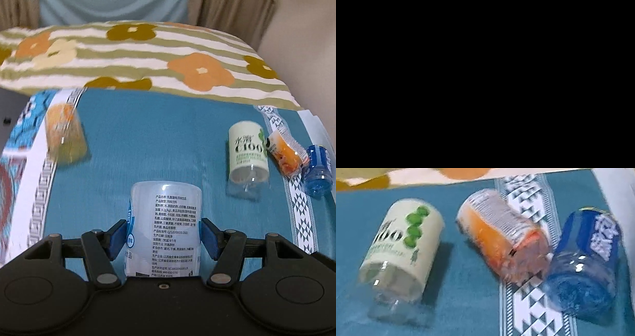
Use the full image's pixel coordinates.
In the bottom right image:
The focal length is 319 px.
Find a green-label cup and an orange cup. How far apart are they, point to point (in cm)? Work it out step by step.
Green-label cup: pixel (405, 246), depth ≈ 27.2 cm
Orange cup: pixel (502, 238), depth ≈ 27.2 cm
Offset across the image ≈ 8.6 cm
Depth offset = 27.2 - 27.2 = 0.0 cm
Total distance = √(offset across the image² + depth offset²) = √(8.6² + 0.0²) = 8.6 cm
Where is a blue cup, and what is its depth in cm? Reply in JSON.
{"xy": [588, 259], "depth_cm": 24.1}
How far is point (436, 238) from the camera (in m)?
0.30
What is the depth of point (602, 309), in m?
0.26
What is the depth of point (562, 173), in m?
0.41
